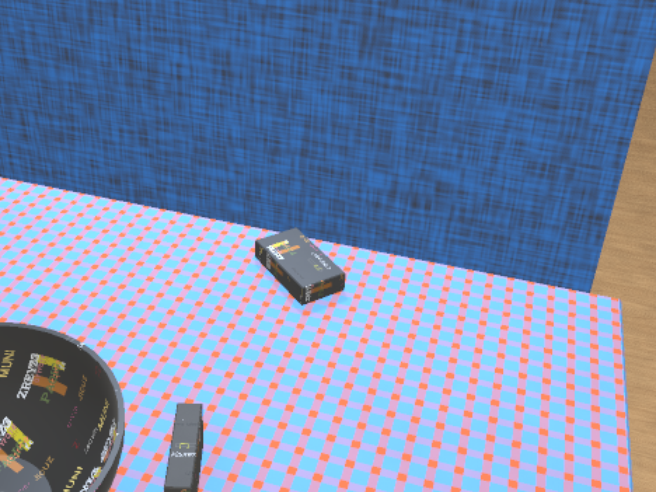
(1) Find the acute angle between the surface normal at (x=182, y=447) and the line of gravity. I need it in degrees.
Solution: 0
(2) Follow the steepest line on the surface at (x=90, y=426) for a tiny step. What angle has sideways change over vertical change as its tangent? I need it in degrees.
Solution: 36
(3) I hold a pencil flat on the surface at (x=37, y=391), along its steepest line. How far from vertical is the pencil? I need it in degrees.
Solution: 37
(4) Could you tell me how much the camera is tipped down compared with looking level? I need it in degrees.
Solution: 35
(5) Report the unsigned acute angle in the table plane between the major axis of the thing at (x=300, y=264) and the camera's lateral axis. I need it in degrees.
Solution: 56
